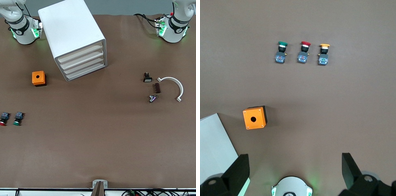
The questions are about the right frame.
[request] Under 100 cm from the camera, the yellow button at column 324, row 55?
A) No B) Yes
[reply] B
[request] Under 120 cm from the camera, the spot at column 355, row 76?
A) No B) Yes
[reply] B
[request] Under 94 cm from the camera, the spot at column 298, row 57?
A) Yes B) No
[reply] A
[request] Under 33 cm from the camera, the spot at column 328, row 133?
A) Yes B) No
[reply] B
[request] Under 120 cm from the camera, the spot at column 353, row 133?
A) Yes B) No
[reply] A
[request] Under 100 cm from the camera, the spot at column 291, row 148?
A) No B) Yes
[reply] B
